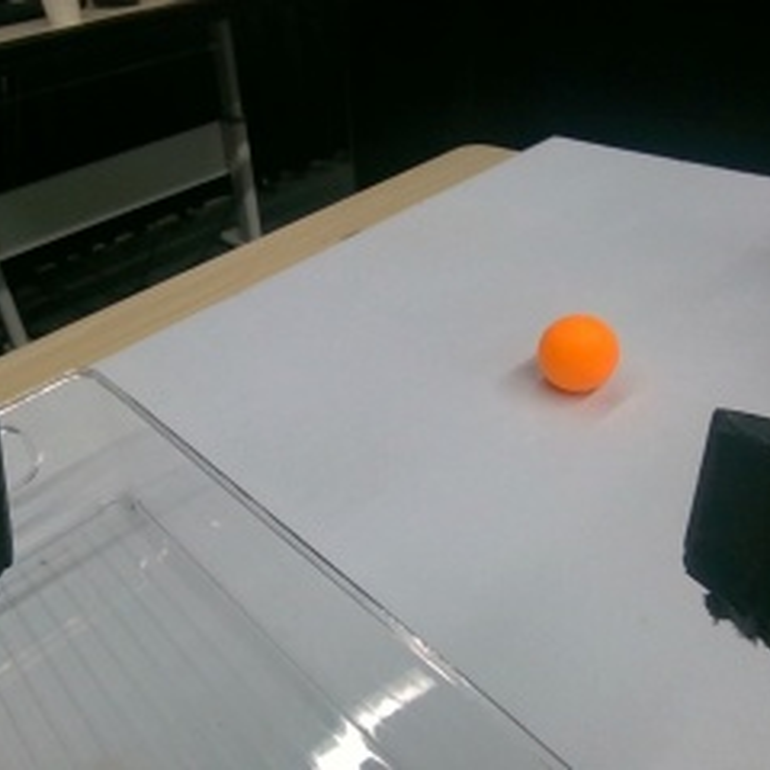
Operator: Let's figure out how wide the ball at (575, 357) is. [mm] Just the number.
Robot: 41
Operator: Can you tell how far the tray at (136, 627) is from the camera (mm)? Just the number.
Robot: 288
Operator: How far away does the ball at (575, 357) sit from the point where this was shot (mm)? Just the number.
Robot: 354
